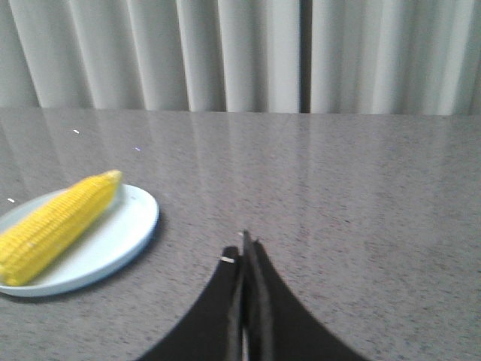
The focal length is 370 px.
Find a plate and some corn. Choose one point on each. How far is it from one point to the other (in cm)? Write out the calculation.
Plate: at (121, 232), depth ≈ 41.6 cm
Corn: at (31, 244), depth ≈ 34.9 cm
Difference in the image plane ≈ 6.3 cm
Depth difference = 41.6 - 34.9 = 6.7 cm
Total distance = sqrt(difference in the image plane^2 + depth difference^2) = sqrt(6.3^2 + 6.7^2) = 9.2 cm
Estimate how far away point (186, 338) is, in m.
0.068
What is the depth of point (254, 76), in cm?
78.2
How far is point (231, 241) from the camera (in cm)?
39.2
